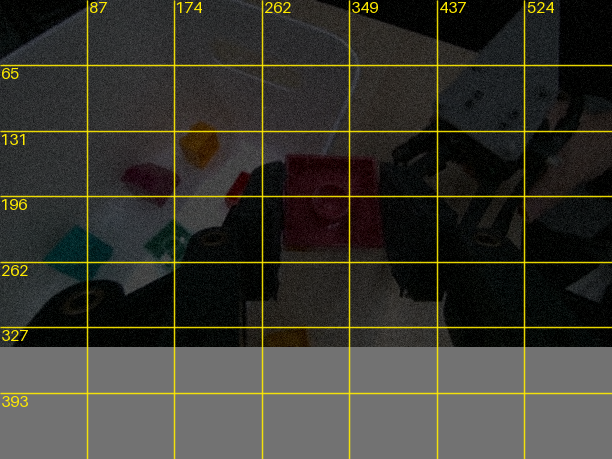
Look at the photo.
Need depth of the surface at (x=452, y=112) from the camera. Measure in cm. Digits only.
17.8
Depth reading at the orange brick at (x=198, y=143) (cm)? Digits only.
28.9
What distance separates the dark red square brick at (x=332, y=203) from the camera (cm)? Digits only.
9.7
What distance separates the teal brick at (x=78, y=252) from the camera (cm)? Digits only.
23.0
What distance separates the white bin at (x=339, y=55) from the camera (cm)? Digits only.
20.9
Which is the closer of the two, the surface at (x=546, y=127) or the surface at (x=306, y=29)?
surface at (x=546, y=127)
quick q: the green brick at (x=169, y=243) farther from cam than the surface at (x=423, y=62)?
no
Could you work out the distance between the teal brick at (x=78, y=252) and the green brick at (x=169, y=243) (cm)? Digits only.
6.3
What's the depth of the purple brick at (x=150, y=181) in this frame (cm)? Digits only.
26.5
